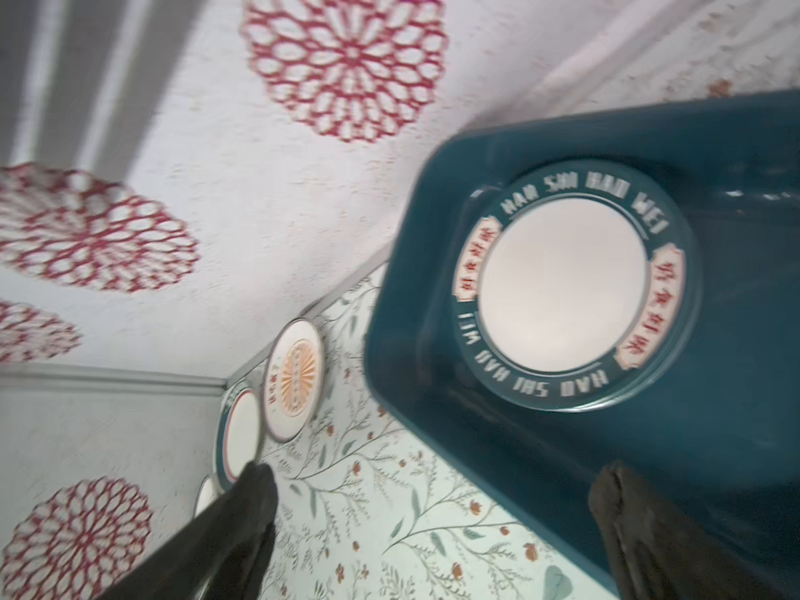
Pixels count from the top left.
So how far away from us is the teal plastic bin at pixel [799, 313] in this picture?
A: 0.367 m B: 0.691 m C: 0.195 m D: 0.103 m
C
State the lateral offset of the teal plastic bin at pixel [799, 313] with respect to the gripper tips.
A: left: 0.208 m B: right: 0.208 m
B
